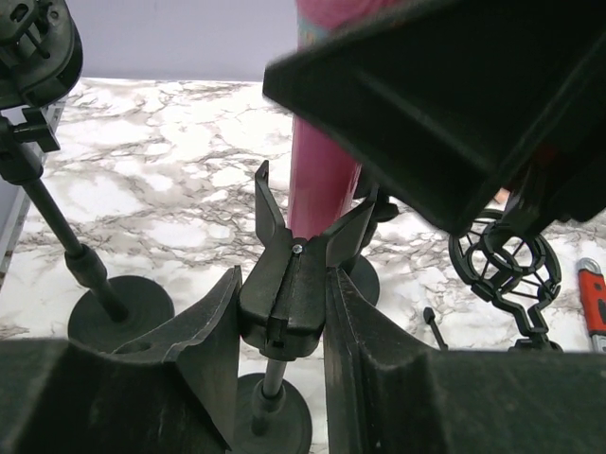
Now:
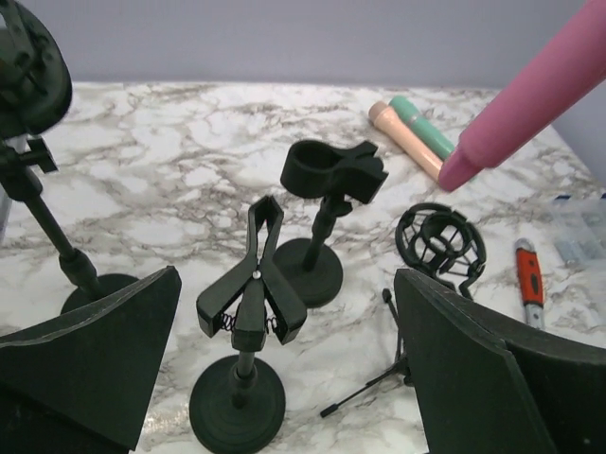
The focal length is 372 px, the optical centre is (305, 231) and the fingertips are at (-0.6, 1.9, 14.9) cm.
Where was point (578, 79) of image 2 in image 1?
out of view
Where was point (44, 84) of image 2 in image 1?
[47, 46]
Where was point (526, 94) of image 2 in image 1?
out of view
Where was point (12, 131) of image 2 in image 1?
[8, 101]
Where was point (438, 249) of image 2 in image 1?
[503, 264]
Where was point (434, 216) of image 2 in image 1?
[496, 224]
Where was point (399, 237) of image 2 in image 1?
[452, 248]
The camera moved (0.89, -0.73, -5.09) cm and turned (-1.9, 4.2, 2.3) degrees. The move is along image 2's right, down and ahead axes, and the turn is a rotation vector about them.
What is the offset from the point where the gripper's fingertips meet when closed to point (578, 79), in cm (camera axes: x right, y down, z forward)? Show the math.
In image 1: out of view, so can't triangulate
Depth ≈ 17.5 cm
Right of the camera ≈ 13.0 cm
Down from the camera ≈ -7.2 cm
Offset = (right, down, depth) − fingertips = (13.0, -7.2, 17.5) − (-0.6, 1.9, 14.9) = (13.6, -9.1, 2.6) cm
Between the fingers? no
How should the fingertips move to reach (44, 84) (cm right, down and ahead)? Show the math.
In image 1: (47, 46)
Lens distortion: small
With the camera's turn undone = (47, 46) rotated by (1.9, -4.2, -2.3) degrees = (-9, 31)
Parallax in x = -9 − 44 = -53 px
Pixels from centre = -9 − 305 = -314 px
Depth = (focal length × move right − pixels from centre × move ahead) / parallax = (372 × 0.89 − (-314) × (-5.09)) / (-53) = (331.08 − 1598.26) / (-53) = -1267.18 / (-53) = 23.9 cm
Right of the camera ≈ -17.0 cm
Down from the camera ≈ -9.6 cm
Offset = (right, down, depth) − fingertips = (-17.0, -9.6, 23.9) − (-0.6, 1.9, 14.9) = (-16.4, -11.5, 9.0) cm
Between the fingers? no
